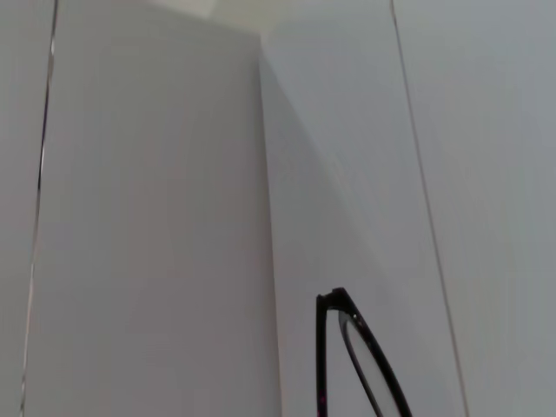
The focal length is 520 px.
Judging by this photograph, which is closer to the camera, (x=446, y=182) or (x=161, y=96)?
(x=446, y=182)

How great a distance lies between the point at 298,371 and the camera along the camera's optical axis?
0.783 m

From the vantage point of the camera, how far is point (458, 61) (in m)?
0.538

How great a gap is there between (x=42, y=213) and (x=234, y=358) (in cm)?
35.8

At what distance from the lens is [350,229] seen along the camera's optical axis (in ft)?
2.306

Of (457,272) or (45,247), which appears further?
(45,247)

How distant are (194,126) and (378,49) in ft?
1.193

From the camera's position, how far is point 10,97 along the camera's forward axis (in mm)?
743

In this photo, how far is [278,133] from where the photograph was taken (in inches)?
36.35

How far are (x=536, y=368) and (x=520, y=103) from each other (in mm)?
226

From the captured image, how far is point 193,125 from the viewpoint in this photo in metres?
0.898

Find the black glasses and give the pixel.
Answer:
[352,334]

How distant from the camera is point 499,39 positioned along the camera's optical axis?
0.492 m

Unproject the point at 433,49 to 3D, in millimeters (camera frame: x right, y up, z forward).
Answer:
(162, 173, 572)

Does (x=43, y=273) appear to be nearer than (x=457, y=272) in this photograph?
No

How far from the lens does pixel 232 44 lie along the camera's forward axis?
3.246ft

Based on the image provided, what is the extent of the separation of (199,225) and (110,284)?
0.163 metres

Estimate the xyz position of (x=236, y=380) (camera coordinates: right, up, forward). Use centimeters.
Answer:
(-7.3, -26.6, 82.0)
